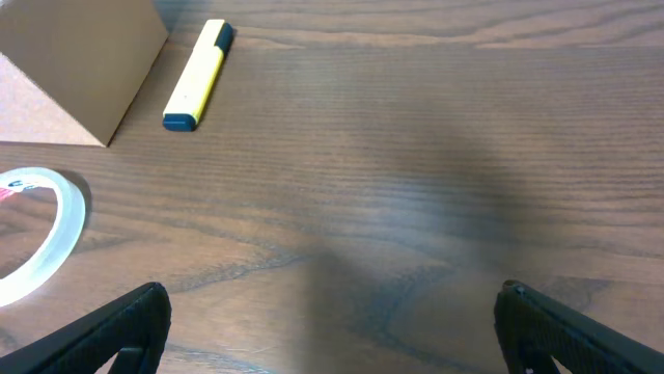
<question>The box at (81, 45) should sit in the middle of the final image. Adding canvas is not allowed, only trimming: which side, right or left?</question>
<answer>right</answer>
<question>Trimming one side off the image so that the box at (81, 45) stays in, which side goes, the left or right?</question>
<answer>right</answer>
